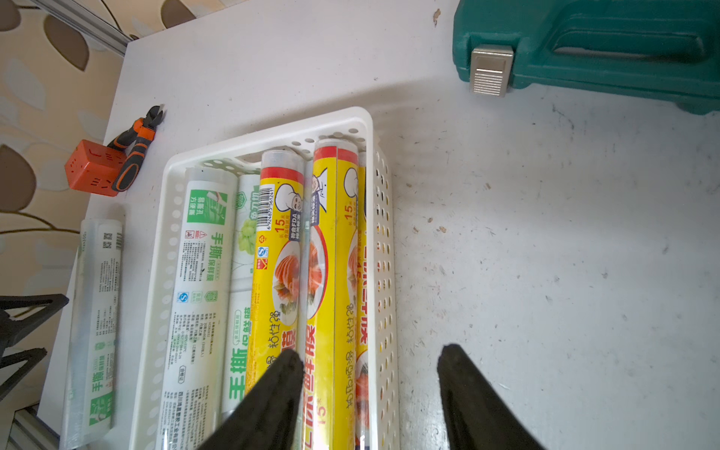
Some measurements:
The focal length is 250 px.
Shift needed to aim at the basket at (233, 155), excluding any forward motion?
Left 13.5 cm, up 2.9 cm
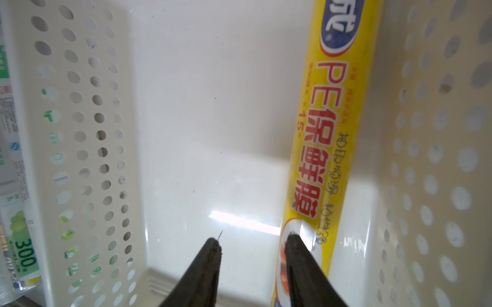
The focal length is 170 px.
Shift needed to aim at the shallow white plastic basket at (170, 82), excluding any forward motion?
Left 7.8 cm, up 6.9 cm
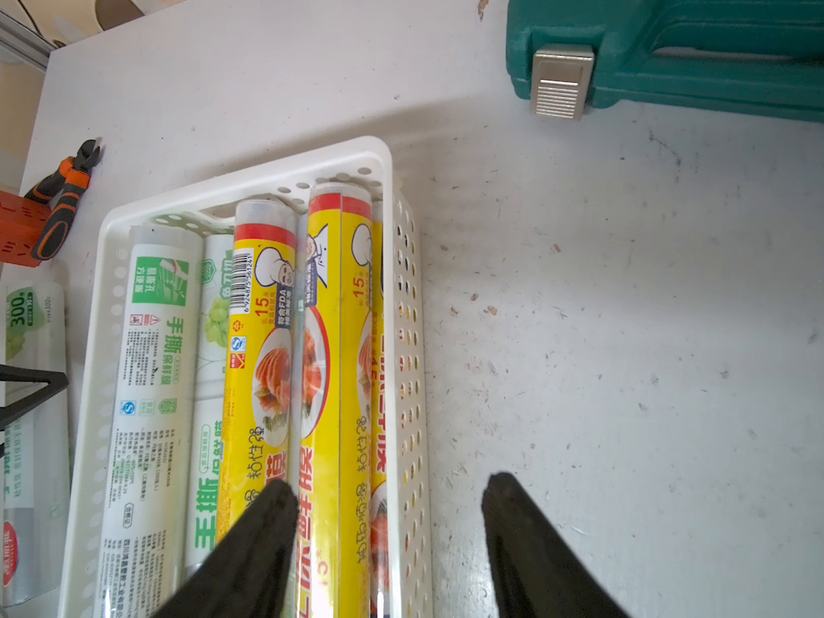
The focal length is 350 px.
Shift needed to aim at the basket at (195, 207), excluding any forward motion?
Left 13.7 cm, up 3.5 cm
